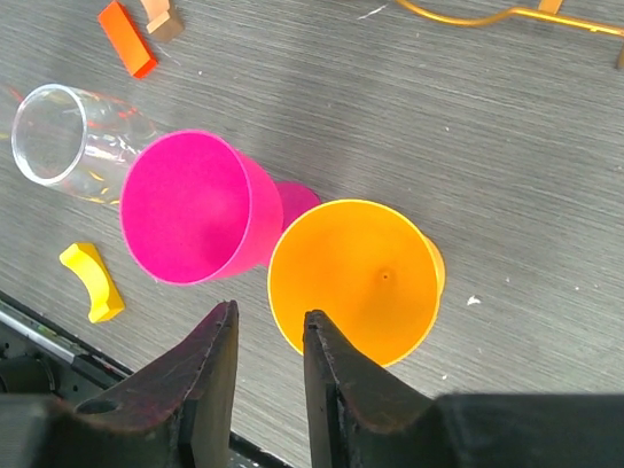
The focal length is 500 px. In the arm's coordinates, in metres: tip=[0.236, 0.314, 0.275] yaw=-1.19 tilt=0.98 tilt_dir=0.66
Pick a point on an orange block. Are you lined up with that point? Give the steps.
Orange block: pixel (127, 43)
Spot straight below the gripper: (399, 299)
Gap right in the image ≈ -0.246 m
Gap up in the image ≈ 0.236 m
Image right, in the arm's axes = (cos(yaw), sin(yaw)) = (cos(-1.19), sin(-1.19)) = (0.372, -0.928)
Image up, in the arm's axes = (-sin(yaw), cos(yaw)) = (0.928, 0.372)
Move = gap right × image right + gap up × image up = -0.246 × (0.372, -0.928) + 0.236 × (0.928, 0.372) = (0.127, 0.316) m
Goal = tip + move = (0.236, 0.314) + (0.127, 0.316) = (0.363, 0.630) m
Length of the move = √(0.127² + 0.316²) = 0.341 m
Lined up (within 0.02 m)? 0.341 ≥ 0.02, so no
